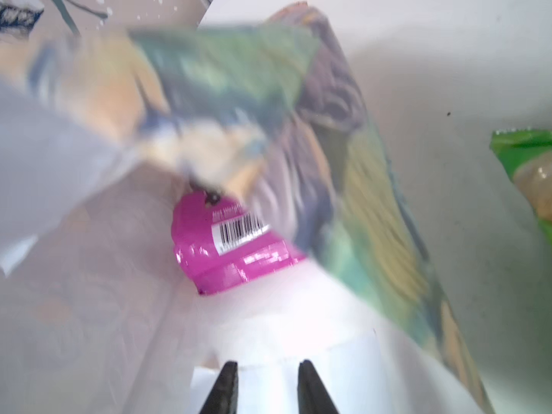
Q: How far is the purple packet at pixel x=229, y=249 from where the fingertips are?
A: 5.3 in.
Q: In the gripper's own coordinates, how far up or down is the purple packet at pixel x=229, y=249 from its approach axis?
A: Down: 1.1 in.
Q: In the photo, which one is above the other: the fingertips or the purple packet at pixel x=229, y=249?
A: The purple packet at pixel x=229, y=249.
